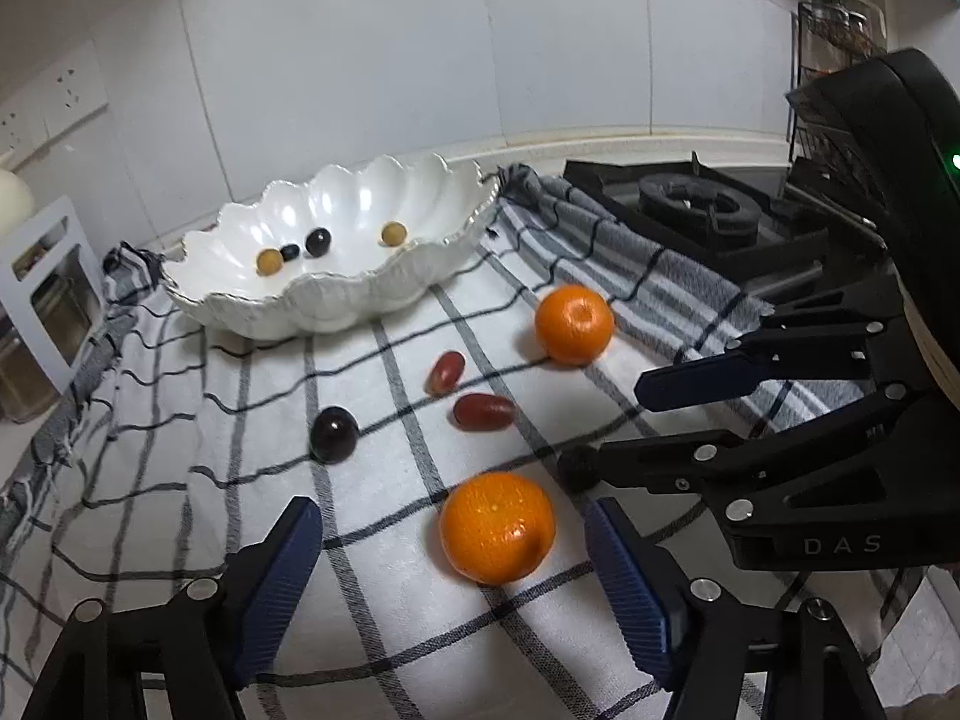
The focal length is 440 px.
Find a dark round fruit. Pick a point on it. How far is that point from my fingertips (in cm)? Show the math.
Where the fingertips would meet: at (452, 501), depth ≈ 13.1 cm
Dark round fruit: at (334, 433), depth ≈ 21.2 cm
Ahead = object depth - fingertip depth = 21.2 - 13.1 = 8.1 cm
Right of the fingertips ≈ -5.9 cm
Down from the fingertips ≈ -1.2 cm
Distance = sqrt(ahead^2 + right^2 + down^2) = sqrt(8.1^2 + (-5.9)^2 + (-1.2)^2) = 10.1 cm
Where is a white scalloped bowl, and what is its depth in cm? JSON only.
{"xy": [288, 326], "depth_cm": 26.1}
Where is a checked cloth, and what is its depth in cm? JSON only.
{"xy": [388, 687], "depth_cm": 13.6}
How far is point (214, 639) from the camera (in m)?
0.062
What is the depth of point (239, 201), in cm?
42.6
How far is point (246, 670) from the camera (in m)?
0.060
